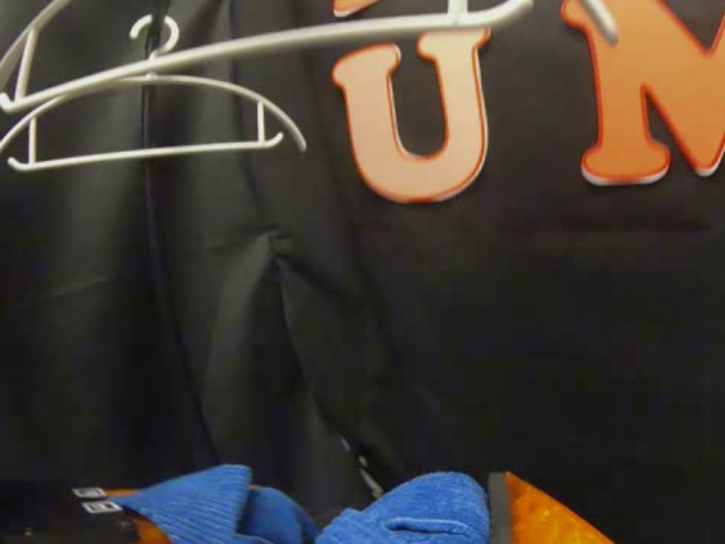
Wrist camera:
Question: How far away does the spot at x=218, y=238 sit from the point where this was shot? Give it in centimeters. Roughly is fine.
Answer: Roughly 105 cm

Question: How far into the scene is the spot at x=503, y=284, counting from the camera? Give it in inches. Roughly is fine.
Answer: Roughly 30 in

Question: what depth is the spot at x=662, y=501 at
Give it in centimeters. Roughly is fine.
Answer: Roughly 64 cm

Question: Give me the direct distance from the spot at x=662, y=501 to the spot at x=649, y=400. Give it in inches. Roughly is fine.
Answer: Roughly 9 in

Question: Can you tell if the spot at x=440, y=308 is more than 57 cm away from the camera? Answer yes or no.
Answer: Yes

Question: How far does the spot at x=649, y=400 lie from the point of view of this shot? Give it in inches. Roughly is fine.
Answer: Roughly 25 in

